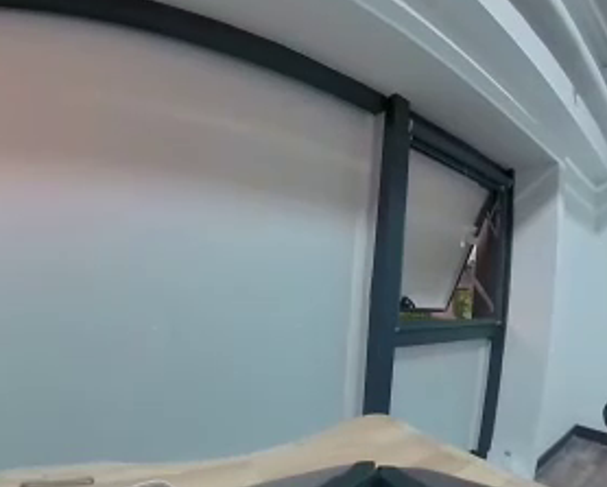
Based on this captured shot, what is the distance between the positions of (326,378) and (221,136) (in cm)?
86.2

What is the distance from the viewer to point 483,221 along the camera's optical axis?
1.75 m

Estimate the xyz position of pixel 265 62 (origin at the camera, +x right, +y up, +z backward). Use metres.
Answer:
(-0.133, 0.571, -1.020)

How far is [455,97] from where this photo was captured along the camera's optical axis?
114.7cm

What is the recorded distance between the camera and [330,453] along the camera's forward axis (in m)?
0.54

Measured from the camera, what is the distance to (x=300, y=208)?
1.09m

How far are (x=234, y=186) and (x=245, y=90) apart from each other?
1.009ft

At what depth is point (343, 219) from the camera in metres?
1.18

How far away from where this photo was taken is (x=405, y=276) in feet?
5.00

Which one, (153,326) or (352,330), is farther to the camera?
(352,330)

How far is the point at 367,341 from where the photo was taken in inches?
45.26

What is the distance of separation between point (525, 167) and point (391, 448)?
67.89 inches

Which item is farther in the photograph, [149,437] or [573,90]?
[573,90]

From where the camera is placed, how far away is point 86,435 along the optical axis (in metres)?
0.72

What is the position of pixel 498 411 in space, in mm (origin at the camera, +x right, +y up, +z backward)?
(1115, -959, -1512)

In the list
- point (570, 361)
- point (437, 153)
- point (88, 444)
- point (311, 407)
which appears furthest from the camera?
point (570, 361)

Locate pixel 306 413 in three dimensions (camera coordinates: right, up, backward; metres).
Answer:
(-0.005, -0.590, -1.054)

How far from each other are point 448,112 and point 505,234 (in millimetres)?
822

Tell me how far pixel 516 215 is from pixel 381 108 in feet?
3.35

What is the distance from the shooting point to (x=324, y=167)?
114.8cm

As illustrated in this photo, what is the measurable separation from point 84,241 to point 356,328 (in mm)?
902

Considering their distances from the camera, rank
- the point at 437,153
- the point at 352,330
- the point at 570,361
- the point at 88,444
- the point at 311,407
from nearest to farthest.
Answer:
the point at 88,444
the point at 311,407
the point at 352,330
the point at 437,153
the point at 570,361

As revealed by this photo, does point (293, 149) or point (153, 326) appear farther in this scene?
point (293, 149)
